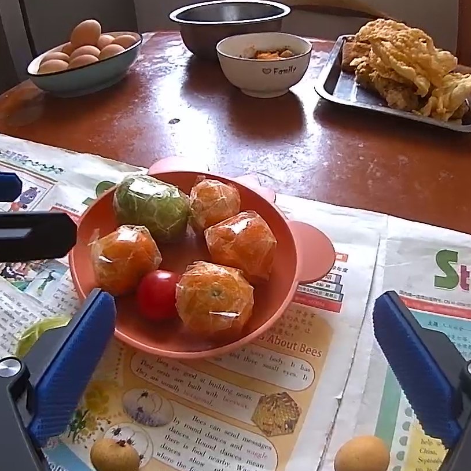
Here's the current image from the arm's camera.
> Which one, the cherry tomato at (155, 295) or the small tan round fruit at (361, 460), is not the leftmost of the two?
the small tan round fruit
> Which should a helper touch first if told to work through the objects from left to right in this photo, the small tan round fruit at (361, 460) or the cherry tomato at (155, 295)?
the cherry tomato
